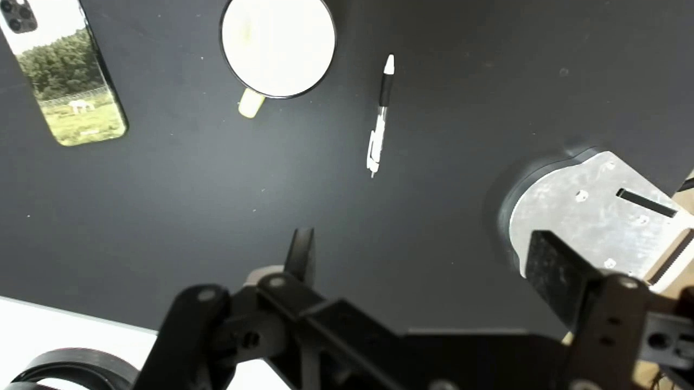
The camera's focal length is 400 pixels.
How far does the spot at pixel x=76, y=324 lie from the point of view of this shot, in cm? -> 53.5 cm
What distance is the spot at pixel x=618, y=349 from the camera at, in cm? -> 8.2 cm
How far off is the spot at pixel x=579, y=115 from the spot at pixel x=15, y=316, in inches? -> 29.9 in
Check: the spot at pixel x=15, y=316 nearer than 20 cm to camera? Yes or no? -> No
